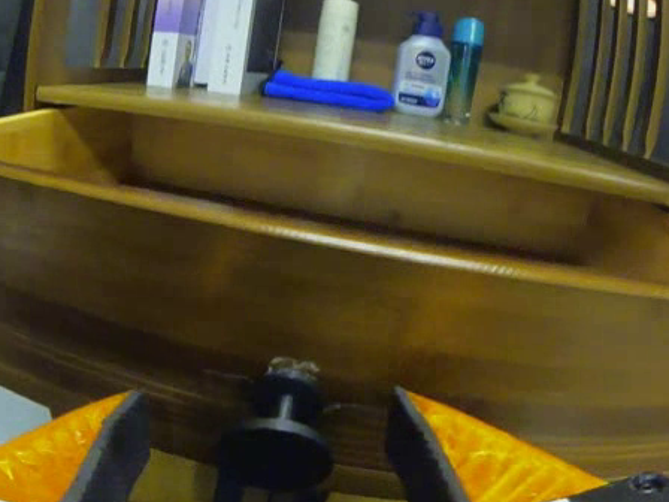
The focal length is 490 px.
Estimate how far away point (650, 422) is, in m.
0.133
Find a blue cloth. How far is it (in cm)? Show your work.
Position in the image: (345, 94)
Opposite edges: (265, 81), (393, 102)
Size in the image = sqrt((393 - 265)**2 + (102 - 81)**2) = 130 px
Real size ~ 14.0 cm
Depth = focal length * real size / size in the image = 490 * 14.0 / 130 = 52.8 cm
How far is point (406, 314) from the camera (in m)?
0.138
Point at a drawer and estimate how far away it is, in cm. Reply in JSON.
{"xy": [179, 269], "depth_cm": 15.2}
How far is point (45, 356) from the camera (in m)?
0.187
